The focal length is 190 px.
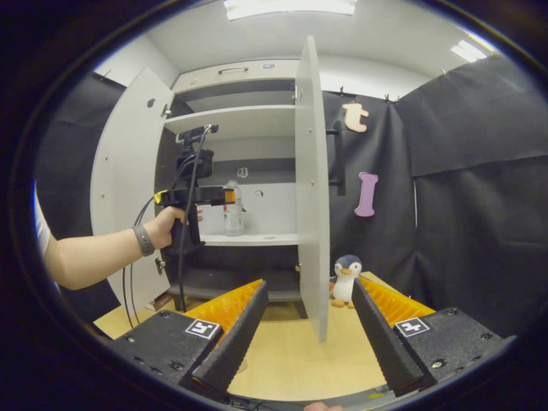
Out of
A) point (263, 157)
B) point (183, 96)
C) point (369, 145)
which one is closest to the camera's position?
point (183, 96)

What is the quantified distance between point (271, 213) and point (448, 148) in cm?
102.8

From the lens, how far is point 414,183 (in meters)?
0.911

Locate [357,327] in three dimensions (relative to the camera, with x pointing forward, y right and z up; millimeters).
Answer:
(486, 285, -523)

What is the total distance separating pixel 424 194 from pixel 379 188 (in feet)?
1.009

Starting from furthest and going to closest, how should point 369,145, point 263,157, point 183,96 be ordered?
point 369,145
point 263,157
point 183,96

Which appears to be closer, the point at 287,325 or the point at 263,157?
the point at 287,325

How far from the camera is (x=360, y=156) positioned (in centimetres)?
97.4

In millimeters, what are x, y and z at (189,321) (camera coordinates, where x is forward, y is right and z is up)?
(70, -48, -67)

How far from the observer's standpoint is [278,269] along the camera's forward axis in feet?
2.684

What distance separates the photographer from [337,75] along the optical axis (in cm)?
101.3

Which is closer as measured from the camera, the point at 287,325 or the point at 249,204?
the point at 287,325

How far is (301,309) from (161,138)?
89.1cm

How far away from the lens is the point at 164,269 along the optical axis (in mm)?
524

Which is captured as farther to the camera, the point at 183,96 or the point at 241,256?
the point at 241,256

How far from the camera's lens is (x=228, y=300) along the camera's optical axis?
109 millimetres

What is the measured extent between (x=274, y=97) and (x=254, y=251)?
31.01 inches

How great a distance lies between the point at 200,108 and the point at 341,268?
3.261 feet

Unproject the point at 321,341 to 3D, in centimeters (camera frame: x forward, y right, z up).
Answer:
(28.0, 8.6, -33.3)

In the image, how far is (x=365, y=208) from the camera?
38.43 inches

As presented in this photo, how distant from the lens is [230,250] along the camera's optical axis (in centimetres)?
86.0

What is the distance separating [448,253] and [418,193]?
478 mm

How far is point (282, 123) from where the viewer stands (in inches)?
23.81
